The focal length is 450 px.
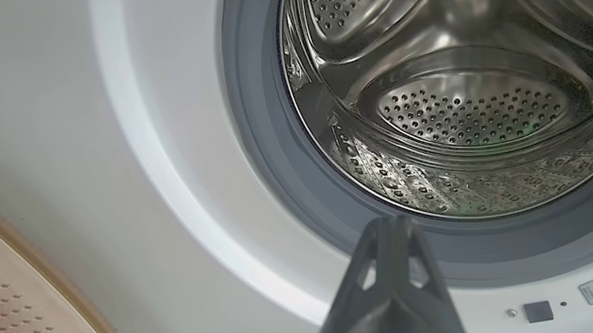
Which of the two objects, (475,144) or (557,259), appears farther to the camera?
(475,144)

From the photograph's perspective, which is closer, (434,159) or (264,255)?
(264,255)

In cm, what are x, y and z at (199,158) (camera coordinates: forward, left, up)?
(39.6, 7.7, 0.5)

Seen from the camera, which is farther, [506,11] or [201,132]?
[506,11]

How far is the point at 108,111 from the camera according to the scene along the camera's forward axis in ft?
1.229

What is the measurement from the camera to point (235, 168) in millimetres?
390

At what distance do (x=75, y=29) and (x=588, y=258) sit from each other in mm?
408

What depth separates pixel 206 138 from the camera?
0.385 m

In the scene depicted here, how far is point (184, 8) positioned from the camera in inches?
13.17

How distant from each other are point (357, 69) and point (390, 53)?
0.059 m

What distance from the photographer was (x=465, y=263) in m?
0.359

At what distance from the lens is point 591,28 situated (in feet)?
1.832

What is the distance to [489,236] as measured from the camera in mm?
381

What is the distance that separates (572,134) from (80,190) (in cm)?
65.0

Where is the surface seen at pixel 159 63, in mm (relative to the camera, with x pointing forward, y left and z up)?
(363, 96, 74)

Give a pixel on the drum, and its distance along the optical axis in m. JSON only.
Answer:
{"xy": [477, 53], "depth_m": 0.636}

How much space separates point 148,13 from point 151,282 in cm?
25.6

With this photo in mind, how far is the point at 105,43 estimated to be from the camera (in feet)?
1.147
